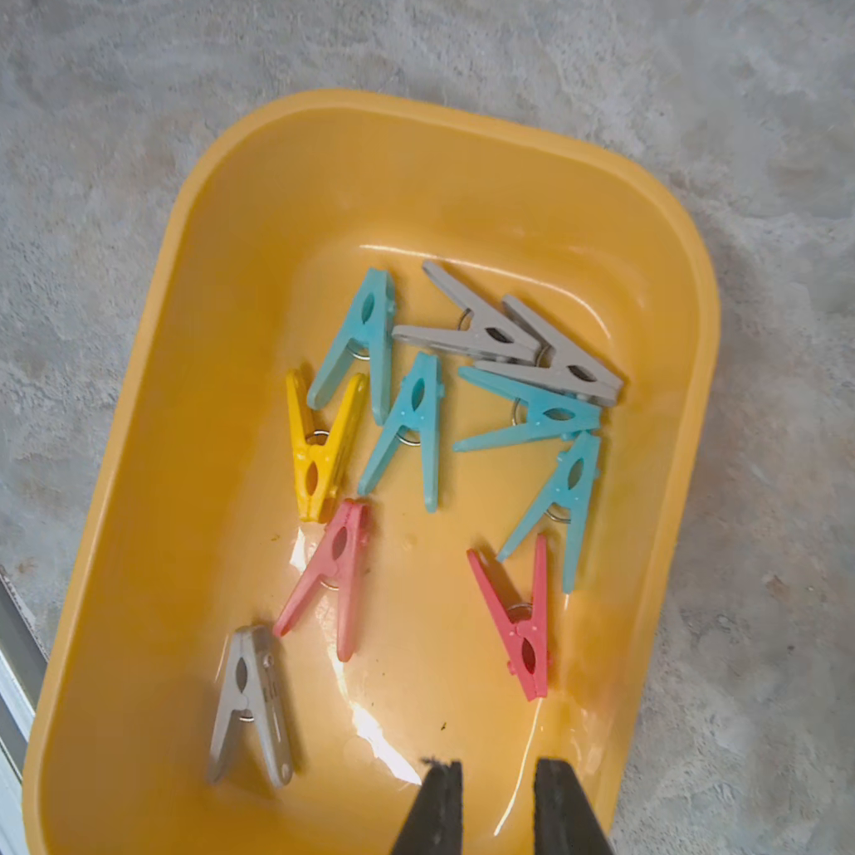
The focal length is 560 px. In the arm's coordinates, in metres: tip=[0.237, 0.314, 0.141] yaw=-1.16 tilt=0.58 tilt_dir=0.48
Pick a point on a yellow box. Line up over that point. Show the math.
Yellow box: pixel (415, 179)
Where the gripper would land: (514, 652)
Gap right in the picture ≈ -0.034 m
Gap up in the picture ≈ 0.151 m
Picture right, in the arm's axes = (cos(yaw), sin(yaw)) = (cos(-1.16), sin(-1.16)) = (0.399, -0.917)
Picture up, in the arm's axes = (-sin(yaw), cos(yaw)) = (0.917, 0.399)
Move = gap right × picture right + gap up × picture up = -0.034 × (0.399, -0.917) + 0.151 × (0.917, 0.399) = (0.125, 0.091) m
Target = tip + move = (0.237, 0.314) + (0.125, 0.091) = (0.362, 0.405) m
Distance to move = √(0.125² + 0.091²) = 0.155 m
Lined up before moving (within 0.02 m)? 0.155 ≥ 0.02, so no
